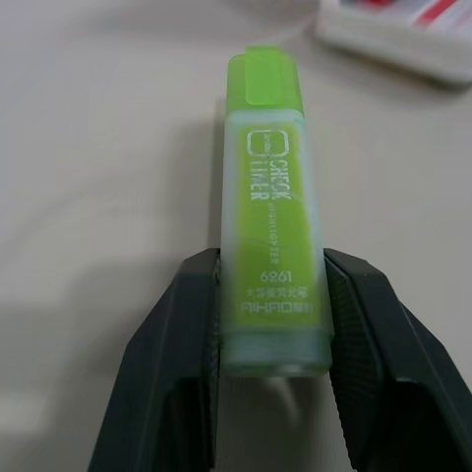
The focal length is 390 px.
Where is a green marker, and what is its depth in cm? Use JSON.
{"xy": [276, 326], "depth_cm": 7.9}
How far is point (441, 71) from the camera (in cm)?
16.3
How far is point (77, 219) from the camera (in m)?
0.124
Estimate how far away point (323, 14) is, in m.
0.180
